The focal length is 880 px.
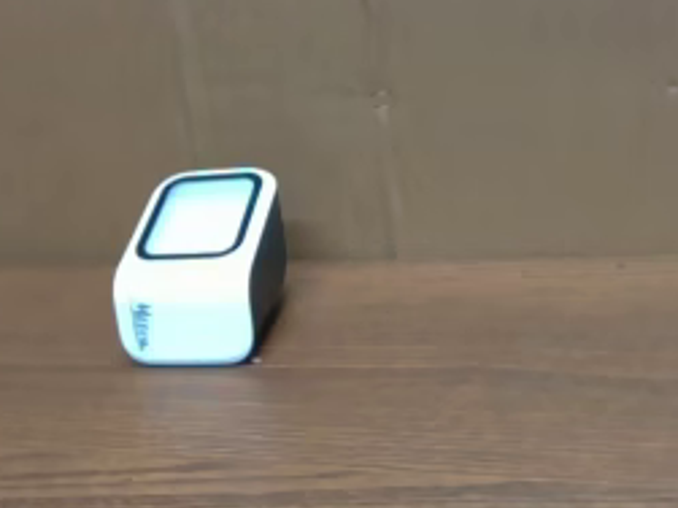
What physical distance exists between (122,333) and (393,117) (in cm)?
23.6

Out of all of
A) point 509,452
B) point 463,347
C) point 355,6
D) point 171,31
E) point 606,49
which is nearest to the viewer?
point 509,452

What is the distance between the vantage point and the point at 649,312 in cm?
52.8

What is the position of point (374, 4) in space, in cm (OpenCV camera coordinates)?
(2.3, -16.5, 58.8)

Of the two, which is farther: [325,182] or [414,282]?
[325,182]

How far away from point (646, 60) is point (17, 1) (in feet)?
1.49

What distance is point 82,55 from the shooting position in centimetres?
66.6

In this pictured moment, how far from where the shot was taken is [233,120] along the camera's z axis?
65.2cm

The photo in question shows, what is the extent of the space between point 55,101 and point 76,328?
7.45 inches

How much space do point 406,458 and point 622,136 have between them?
276 millimetres

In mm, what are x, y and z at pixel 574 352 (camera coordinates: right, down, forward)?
(134, 56, 496)

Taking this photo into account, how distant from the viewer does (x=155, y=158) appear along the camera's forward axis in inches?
26.92

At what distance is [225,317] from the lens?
1.714 feet

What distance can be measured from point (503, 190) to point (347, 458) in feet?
0.84

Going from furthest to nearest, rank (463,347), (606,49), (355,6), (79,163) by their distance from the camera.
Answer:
(79,163)
(355,6)
(606,49)
(463,347)

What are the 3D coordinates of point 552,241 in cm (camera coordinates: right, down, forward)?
(15.0, -0.8, 61.8)

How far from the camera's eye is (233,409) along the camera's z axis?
0.49 metres

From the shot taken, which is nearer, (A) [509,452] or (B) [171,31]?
(A) [509,452]

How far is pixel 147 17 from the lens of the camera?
0.64 meters

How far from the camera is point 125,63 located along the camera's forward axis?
658 millimetres

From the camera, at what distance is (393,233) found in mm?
650

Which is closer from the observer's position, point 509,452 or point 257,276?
point 509,452

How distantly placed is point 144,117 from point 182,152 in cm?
3.9
